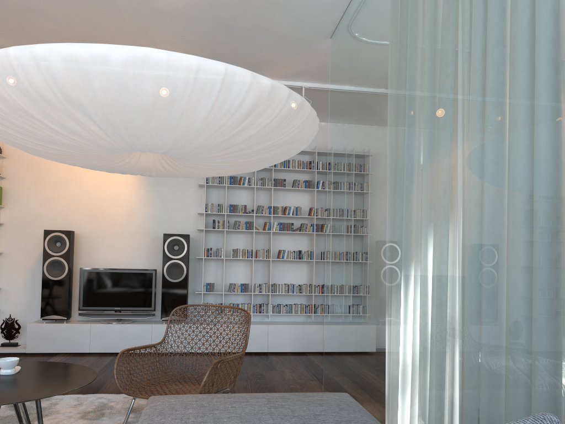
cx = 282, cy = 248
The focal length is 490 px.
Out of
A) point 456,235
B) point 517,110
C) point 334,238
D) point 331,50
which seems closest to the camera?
point 517,110

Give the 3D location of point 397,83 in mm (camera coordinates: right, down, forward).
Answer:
(563, -808, 2389)

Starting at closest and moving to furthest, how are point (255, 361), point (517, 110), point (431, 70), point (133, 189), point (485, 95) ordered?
point (517, 110) < point (485, 95) < point (431, 70) < point (255, 361) < point (133, 189)

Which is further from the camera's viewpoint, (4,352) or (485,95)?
(4,352)

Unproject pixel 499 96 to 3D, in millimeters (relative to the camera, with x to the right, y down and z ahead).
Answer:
(683, -479, 1534)

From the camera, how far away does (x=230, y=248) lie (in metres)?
5.85

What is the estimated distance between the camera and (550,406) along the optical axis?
1.27 m

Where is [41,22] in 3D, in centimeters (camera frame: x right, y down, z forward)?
(-180, -169, 365)

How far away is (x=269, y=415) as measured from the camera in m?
1.86

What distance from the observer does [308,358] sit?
17.4 feet

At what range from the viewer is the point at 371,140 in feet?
9.06

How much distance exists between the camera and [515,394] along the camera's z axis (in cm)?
142

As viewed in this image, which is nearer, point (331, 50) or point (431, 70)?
point (431, 70)

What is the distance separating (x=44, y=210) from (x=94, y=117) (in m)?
4.47

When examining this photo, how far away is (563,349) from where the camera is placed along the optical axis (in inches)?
48.4

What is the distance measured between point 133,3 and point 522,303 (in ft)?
10.4

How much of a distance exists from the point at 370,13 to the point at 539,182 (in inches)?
75.6

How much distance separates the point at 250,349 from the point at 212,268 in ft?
3.51

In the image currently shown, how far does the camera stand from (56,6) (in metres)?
3.42

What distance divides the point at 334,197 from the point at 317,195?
2.49 metres

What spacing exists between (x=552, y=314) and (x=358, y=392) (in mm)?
1731

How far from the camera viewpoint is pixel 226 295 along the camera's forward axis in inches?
229

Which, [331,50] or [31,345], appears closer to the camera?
[331,50]
